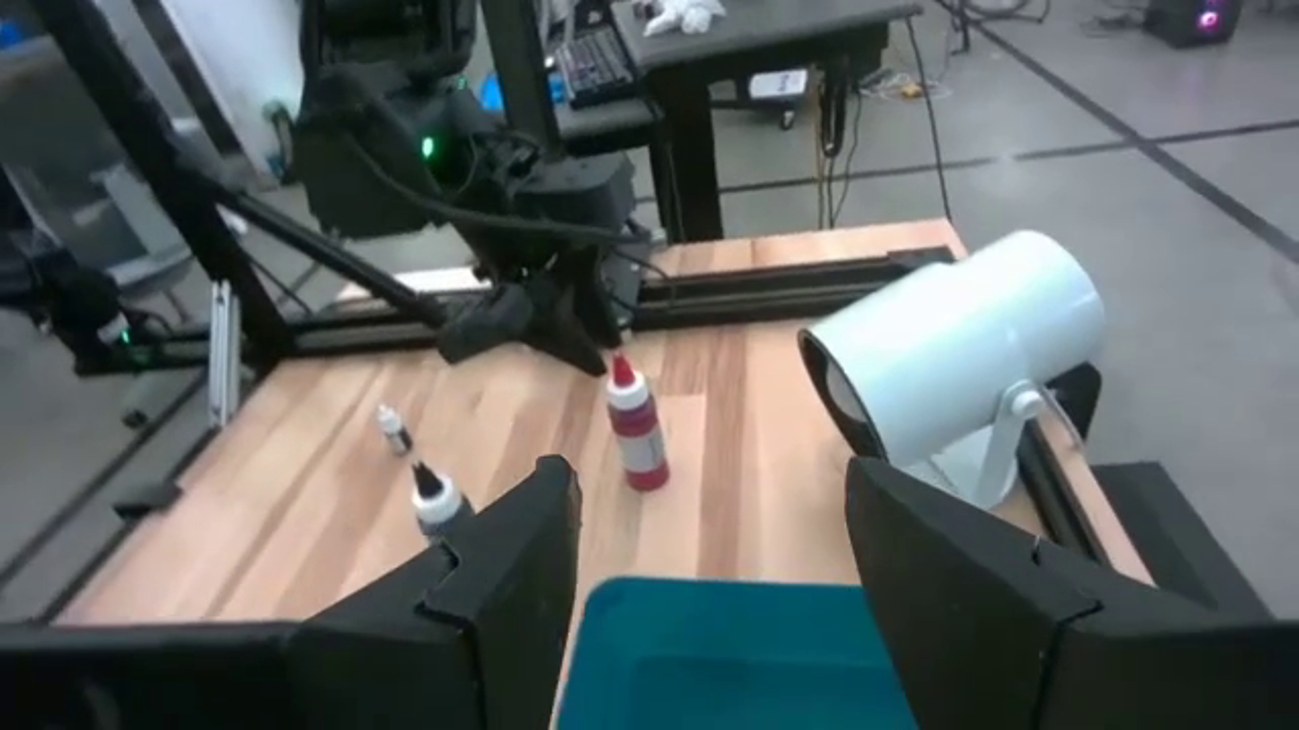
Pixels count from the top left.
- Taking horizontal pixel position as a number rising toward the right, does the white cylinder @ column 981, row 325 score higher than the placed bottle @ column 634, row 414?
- Yes
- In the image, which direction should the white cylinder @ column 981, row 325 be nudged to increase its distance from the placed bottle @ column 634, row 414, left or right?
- Right
